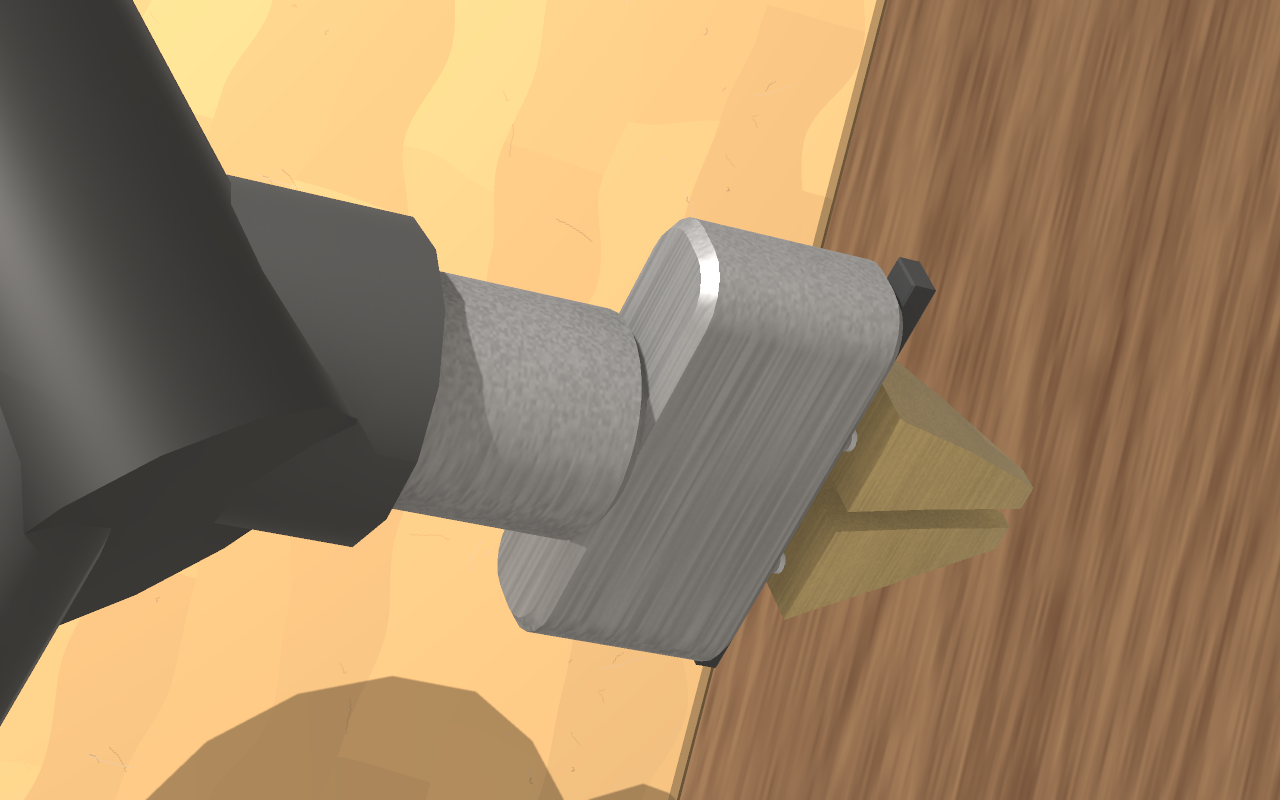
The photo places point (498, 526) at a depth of 72.0 cm.
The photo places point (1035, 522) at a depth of 176.8 cm.
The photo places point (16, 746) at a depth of 85.9 cm.
